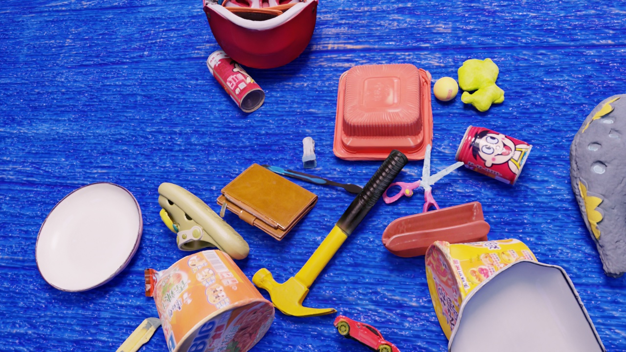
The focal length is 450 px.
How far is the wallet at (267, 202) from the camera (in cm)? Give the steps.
Edges: (225, 185), (297, 222)
True size across the line of sight ~ 13.0 cm
Size in pixels = sqrt((297 - 225)**2 + (222 - 185)**2) = 81 px
Distance = focal length * true size / size in pixels = 450 * 13.0 / 81 = 72.2 cm
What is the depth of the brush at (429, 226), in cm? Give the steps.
Edges: (382, 243), (484, 220)
True size across the line of sight ~ 14.8 cm
Size in pixels = sqrt((484 - 382)**2 + (243 - 220)**2) = 105 px
Distance = focal length * true size / size in pixels = 450 * 14.8 / 105 = 63.4 cm
